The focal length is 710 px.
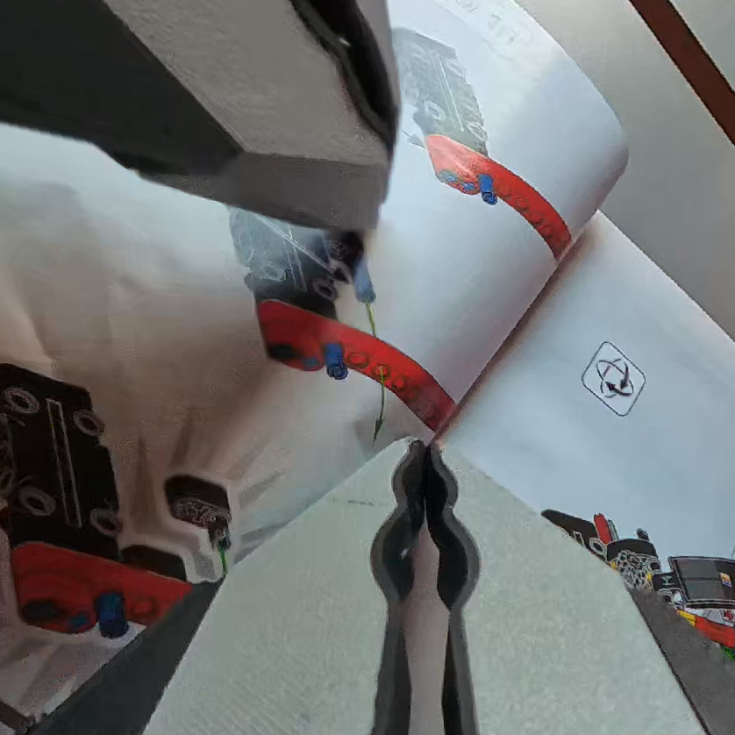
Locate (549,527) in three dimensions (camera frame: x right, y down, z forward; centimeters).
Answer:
(2.8, 2.6, 10.4)

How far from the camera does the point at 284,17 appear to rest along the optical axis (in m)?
0.092

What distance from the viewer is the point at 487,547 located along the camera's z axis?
0.099 metres

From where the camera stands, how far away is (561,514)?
16.5cm

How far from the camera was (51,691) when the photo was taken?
9.9 cm

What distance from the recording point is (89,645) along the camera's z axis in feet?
0.341

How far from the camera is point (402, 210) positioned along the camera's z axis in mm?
159

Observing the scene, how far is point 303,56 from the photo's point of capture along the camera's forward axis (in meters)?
0.096

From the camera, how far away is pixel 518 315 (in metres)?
0.176

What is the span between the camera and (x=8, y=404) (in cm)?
11.3
